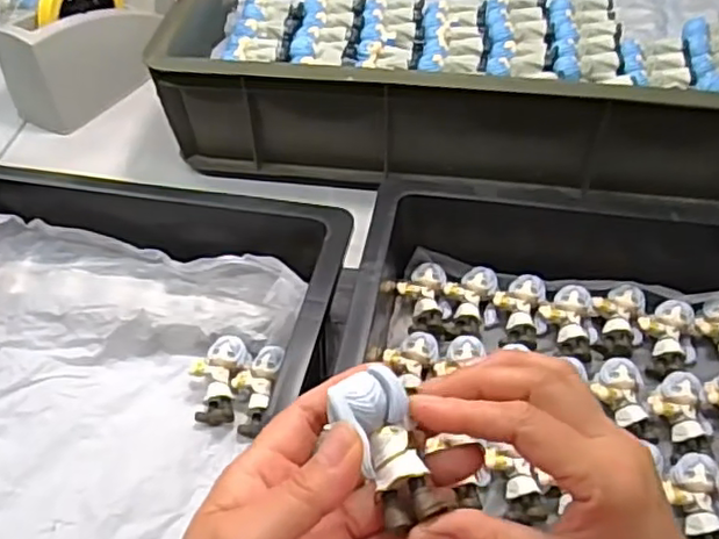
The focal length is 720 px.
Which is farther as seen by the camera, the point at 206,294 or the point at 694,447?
the point at 206,294

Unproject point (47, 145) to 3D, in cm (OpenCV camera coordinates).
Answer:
(-29.8, -11.8, 68.4)

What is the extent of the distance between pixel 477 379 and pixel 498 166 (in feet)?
1.223

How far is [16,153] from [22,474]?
0.345m

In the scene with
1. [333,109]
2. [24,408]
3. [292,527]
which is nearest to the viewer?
[292,527]

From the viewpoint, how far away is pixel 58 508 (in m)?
0.431

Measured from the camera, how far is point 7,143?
0.693m

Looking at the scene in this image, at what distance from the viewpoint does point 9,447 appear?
1.505 feet

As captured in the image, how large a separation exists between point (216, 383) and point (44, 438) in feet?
0.376

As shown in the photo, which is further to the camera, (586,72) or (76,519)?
(586,72)

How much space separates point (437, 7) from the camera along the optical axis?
0.702 m

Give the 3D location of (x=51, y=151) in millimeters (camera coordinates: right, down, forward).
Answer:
(-291, -111, 679)

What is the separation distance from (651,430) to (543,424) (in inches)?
9.22

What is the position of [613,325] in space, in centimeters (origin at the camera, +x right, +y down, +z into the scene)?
(18.2, 4.0, 51.2)

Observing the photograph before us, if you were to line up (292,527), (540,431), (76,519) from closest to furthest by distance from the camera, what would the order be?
(292,527) < (540,431) < (76,519)

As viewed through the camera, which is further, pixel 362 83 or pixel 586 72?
pixel 586 72

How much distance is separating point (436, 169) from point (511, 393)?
38.3 centimetres

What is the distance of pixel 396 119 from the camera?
0.601 m

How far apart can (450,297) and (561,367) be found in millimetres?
244

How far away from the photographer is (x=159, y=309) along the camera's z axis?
0.511m

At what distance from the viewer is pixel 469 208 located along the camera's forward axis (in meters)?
0.584

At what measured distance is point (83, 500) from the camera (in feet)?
1.424

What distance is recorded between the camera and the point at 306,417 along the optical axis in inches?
11.17
